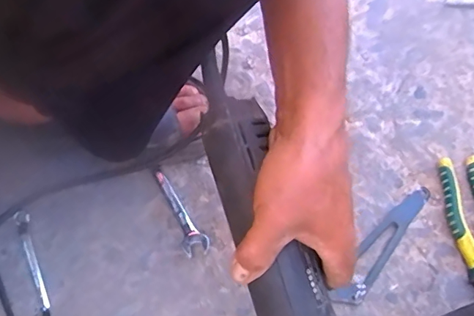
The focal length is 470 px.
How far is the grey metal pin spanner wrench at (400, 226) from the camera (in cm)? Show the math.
Edge pixels: (423, 187), (345, 303)
Physical size across the line of sight ≈ 15.3 cm
Size in pixels = √((423 − 345)² + (303 − 187)²) = 140 px
Distance = focal length × physical size / size in pixels = 470 × 15.3 / 140 = 51.4 cm
